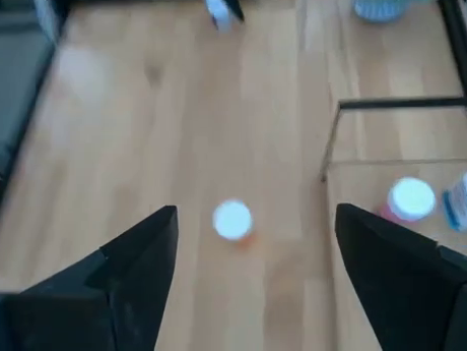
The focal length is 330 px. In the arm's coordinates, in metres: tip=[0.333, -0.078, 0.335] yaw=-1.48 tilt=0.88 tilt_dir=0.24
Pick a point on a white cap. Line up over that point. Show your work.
White cap: at (411, 197)
Where the gripper would land: (283, 315)
Gap right in the image ≈ 0.133 m
Gap up in the image ≈ 0.091 m
Image right, in the arm's axes = (cos(yaw), sin(yaw)) = (cos(-1.48), sin(-1.48)) = (0.091, -0.996)
Image up, in the arm's axes = (-sin(yaw), cos(yaw)) = (0.996, 0.091)
Move = gap right × image right + gap up × image up = 0.133 × (0.091, -0.996) + 0.091 × (0.996, 0.091) = (0.103, -0.124) m
Target = tip + move = (0.333, -0.078) + (0.103, -0.124) = (0.436, -0.202) m
Length of the move = √(0.103² + (-0.124)²) = 0.161 m
Already lined up (within 0.02 m)? 0.161 ≥ 0.02, so no
